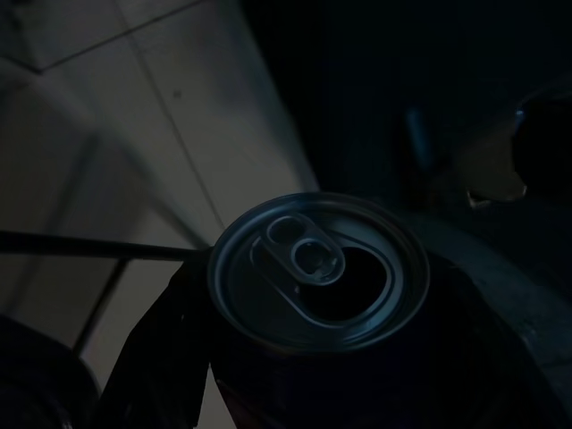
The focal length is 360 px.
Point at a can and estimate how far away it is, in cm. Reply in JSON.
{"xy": [316, 272], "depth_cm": 7.6}
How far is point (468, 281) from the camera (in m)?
0.071
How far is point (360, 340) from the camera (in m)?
0.067
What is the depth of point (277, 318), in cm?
7.1
